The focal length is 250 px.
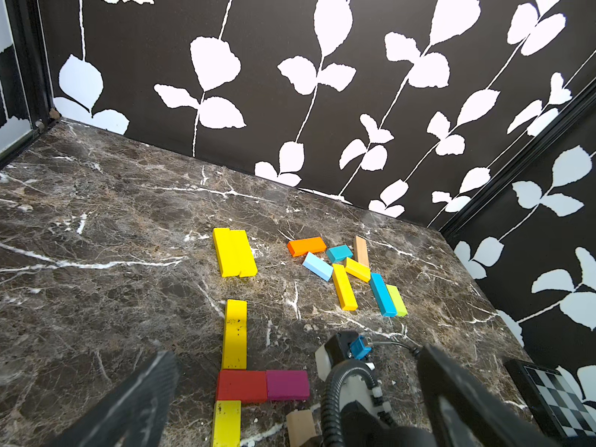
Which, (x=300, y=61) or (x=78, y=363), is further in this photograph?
(x=300, y=61)

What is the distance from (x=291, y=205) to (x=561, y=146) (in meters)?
0.783

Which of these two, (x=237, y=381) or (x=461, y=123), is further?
(x=461, y=123)

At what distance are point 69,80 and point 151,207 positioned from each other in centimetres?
31.2

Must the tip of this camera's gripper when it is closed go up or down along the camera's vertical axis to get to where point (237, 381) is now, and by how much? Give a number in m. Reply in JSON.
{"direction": "down", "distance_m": 0.132}

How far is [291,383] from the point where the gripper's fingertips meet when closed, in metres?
0.281

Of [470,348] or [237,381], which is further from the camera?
[470,348]

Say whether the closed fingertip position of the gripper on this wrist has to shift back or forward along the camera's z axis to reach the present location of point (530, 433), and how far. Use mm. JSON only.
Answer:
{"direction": "back", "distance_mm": 38}

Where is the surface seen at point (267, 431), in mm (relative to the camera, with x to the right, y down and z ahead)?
(-36, 230, 303)

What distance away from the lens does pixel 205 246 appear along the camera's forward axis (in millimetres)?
439

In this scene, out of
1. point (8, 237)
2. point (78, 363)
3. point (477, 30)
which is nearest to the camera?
point (78, 363)

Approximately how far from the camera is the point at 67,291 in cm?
30.4

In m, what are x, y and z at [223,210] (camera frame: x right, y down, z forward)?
(-0.154, -0.026, 0.515)

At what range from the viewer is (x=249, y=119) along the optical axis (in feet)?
1.951

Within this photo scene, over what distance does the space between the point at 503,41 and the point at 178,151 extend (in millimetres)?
798

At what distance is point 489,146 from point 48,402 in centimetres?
103.3

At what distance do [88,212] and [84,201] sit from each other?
0.025 meters

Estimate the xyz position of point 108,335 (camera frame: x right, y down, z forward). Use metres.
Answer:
(-0.223, 0.123, 0.294)

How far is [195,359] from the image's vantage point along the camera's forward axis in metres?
0.318

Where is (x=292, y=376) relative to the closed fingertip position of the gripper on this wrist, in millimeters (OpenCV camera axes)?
(-5, 144, 244)

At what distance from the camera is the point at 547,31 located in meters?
0.568

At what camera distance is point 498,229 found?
0.815m

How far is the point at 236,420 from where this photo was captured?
28.5cm

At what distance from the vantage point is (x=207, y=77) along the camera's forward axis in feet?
1.717

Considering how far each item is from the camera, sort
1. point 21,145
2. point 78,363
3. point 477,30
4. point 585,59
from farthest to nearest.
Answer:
point 585,59 → point 477,30 → point 21,145 → point 78,363

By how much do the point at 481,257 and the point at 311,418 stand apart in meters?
0.803

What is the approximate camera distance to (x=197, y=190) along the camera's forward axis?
520 millimetres
